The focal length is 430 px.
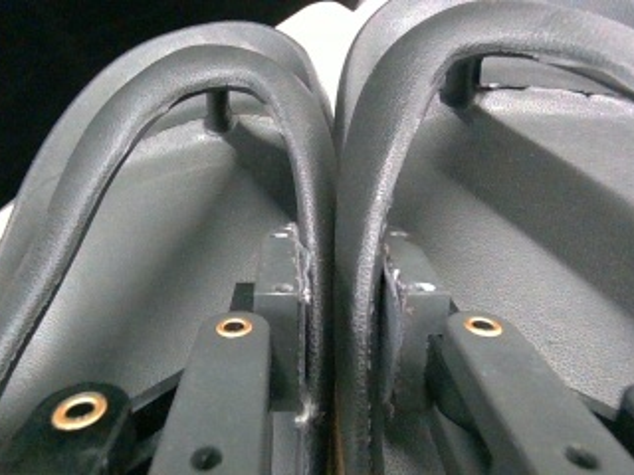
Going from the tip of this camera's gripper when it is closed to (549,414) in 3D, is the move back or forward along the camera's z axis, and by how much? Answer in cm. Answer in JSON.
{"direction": "back", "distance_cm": 5.8}

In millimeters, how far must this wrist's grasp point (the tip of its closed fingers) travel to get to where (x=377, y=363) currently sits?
32

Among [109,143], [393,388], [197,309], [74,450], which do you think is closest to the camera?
[74,450]

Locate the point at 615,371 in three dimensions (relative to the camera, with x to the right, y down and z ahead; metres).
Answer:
(0.078, 0.035, 0.116)

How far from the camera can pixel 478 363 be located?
6.4 cm

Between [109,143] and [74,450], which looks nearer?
[74,450]

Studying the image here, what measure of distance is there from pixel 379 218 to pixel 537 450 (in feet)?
0.172

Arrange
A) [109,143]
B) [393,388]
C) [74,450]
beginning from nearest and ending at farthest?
[74,450], [393,388], [109,143]

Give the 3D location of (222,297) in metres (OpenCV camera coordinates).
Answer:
(-0.034, 0.022, 0.154)

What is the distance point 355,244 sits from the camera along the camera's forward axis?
0.093 m

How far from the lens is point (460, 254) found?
14.6 cm

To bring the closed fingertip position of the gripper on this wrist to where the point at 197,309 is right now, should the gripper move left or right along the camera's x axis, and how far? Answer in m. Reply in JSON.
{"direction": "left", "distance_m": 0.047}

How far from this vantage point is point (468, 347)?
0.068 m

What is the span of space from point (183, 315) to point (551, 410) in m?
0.124

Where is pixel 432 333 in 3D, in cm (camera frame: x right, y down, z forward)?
(2.1, 1.7, 7.9)

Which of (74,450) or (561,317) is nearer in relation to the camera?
(74,450)

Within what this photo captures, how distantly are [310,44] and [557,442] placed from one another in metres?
0.484

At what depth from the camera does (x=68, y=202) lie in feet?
0.386

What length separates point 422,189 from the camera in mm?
167

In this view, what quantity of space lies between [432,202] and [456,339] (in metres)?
0.101

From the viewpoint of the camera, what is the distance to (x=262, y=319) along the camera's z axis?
0.074 metres

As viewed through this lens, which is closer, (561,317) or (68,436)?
(68,436)

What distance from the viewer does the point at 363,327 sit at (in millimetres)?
87

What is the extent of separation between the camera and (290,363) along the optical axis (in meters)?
0.080

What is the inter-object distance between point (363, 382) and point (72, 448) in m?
0.052

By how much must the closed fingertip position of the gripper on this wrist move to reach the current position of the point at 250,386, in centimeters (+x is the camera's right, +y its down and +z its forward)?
(-1.3, 1.4, -5.4)

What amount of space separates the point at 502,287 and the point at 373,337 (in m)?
0.067
